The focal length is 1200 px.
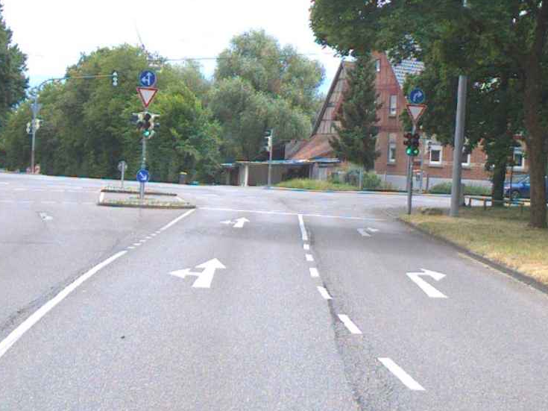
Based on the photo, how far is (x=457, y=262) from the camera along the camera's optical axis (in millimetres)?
22124

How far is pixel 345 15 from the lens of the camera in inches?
1215

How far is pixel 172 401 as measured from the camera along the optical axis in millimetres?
8046

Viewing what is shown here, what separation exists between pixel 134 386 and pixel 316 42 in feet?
91.6

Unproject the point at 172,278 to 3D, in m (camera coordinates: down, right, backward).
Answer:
(0.97, -1.41, -16.76)

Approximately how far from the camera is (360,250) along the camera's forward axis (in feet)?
81.0

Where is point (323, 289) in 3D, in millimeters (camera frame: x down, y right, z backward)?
(1048, 644, -15955)

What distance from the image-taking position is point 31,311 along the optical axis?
496 inches

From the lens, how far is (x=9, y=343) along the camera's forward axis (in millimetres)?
10296

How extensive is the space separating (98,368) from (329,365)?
73.0 inches

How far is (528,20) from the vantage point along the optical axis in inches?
1434

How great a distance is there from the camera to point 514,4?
36.0 m

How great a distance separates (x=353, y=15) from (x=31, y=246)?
39.3ft

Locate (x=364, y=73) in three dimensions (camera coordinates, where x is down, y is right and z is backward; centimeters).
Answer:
(-815, 590, -7811)

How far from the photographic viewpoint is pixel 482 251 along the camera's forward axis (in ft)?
79.3

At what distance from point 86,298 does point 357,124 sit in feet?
214
